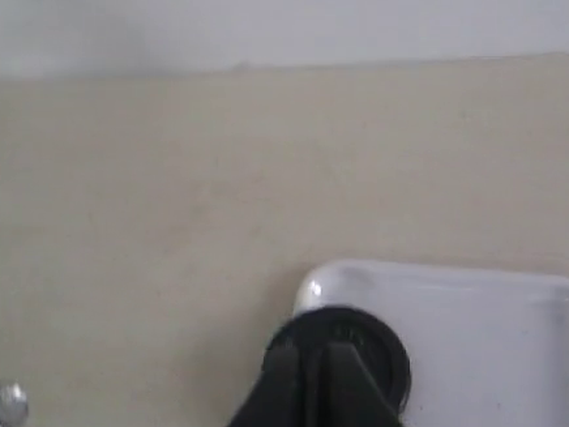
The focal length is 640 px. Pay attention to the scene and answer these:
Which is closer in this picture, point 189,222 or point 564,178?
point 564,178

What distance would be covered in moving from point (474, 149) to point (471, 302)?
0.14m

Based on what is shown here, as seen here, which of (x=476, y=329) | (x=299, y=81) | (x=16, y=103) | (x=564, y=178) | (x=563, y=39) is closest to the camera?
(x=476, y=329)

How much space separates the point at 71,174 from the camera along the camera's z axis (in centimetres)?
59.1

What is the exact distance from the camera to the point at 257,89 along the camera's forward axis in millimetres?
609

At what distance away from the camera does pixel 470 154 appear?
508 mm

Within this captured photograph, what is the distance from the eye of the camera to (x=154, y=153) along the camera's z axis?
0.59m

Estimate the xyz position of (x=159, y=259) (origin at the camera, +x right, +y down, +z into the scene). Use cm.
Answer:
(-9.8, 3.6, 51.0)

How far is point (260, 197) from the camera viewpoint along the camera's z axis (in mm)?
528

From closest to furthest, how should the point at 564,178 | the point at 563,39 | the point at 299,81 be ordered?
the point at 564,178
the point at 563,39
the point at 299,81

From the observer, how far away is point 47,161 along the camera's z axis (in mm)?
608

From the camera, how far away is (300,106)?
1.914 ft

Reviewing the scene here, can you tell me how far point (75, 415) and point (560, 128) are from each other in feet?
1.37

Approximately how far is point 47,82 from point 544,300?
1.689ft

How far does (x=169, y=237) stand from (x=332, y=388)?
0.44 m

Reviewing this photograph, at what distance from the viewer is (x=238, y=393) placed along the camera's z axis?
428mm

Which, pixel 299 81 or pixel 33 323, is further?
pixel 299 81

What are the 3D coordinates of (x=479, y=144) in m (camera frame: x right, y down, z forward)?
(0.157, -0.056, 0.512)

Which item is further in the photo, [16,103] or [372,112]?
[16,103]

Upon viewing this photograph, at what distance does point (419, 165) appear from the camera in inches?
20.18

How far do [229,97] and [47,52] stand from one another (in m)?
0.18

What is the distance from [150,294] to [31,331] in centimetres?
9.2

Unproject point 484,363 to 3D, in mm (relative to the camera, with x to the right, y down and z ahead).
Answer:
(127, 95, 403)
